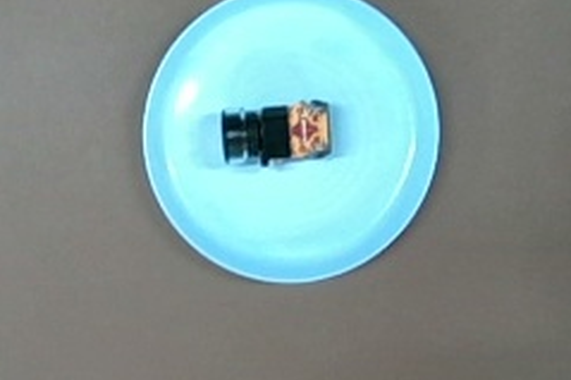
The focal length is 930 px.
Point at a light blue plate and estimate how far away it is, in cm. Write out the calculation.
Pixel: (292, 223)
Edges: (186, 238), (395, 29)
Apparent span = sqrt((395 - 186)^2 + (238 - 29)^2) = 296 px
Real span: about 18.5 cm
Distance = focal length * real span / apparent span = 930 * 18.5 / 296 = 58.1 cm
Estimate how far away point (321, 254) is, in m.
0.602
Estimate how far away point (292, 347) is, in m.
0.621
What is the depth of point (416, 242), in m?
0.606
